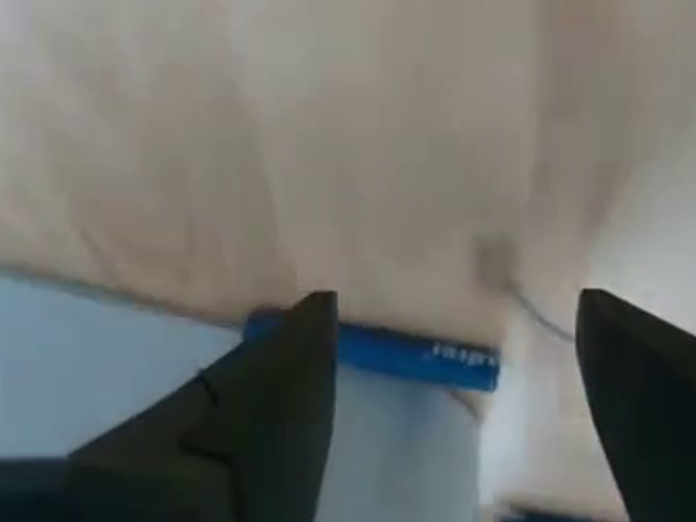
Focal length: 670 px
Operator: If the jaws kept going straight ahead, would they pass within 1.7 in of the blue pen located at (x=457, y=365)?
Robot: Yes.
